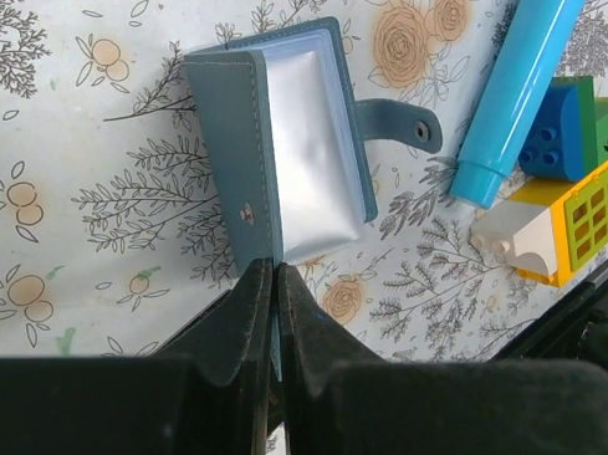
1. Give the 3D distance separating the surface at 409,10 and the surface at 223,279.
About 17.0cm.
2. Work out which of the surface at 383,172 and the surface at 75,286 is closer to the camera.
The surface at 75,286.
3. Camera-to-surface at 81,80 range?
About 17.5cm.
